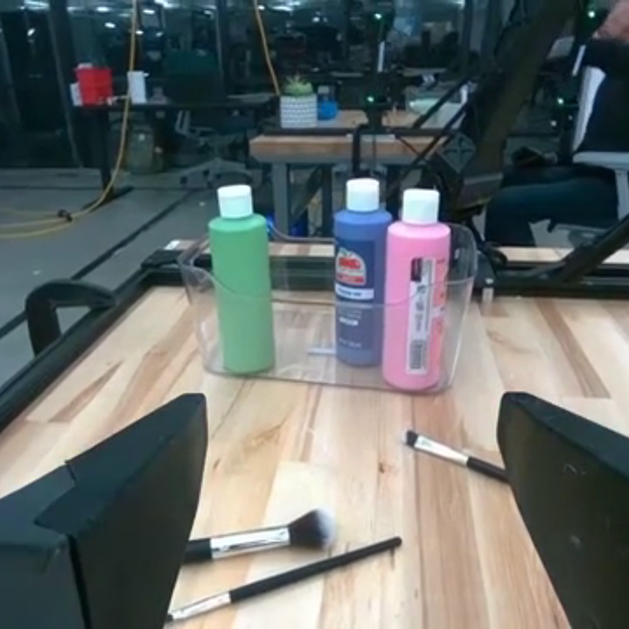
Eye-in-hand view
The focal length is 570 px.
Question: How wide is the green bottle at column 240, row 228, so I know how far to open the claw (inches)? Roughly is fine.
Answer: ~2 in

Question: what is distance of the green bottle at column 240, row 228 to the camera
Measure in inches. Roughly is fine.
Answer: ~18 in

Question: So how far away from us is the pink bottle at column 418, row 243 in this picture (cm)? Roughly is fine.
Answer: ~42 cm

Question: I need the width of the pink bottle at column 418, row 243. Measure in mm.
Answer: ~46 mm

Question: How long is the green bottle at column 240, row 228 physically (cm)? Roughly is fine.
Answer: ~16 cm

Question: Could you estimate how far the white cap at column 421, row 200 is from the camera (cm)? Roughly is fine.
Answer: ~43 cm

